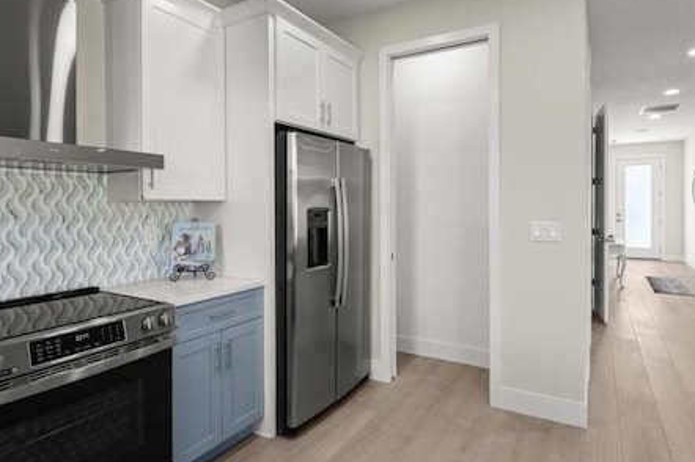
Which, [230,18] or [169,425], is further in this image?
[230,18]

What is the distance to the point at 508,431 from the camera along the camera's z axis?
2.57 metres

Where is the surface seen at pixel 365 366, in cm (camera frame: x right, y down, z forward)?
(14, 100, 326)

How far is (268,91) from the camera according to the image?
245 cm

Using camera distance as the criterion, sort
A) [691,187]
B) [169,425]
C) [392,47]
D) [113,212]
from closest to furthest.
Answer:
[169,425]
[113,212]
[392,47]
[691,187]

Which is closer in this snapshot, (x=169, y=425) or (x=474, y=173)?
(x=169, y=425)

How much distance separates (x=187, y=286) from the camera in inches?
94.2

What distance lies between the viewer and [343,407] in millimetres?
2922

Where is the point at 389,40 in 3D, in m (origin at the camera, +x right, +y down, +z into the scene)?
(0.32, -1.44, 3.16)

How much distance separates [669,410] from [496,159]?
1.98 m

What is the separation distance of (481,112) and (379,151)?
1015mm

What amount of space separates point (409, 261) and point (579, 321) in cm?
161

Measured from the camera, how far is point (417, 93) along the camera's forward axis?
3.81m

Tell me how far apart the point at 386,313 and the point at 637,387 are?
191cm

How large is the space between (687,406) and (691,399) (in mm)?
134

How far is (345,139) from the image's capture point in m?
3.15

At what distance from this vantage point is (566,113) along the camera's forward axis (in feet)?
8.30

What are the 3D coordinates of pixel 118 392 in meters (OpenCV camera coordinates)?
(-0.90, 0.63, 1.78)

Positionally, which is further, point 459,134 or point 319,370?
point 459,134

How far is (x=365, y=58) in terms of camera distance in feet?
10.7

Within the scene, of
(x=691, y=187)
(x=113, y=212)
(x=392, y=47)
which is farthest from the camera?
(x=691, y=187)

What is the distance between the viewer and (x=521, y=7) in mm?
2636

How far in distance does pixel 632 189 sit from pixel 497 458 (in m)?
9.77
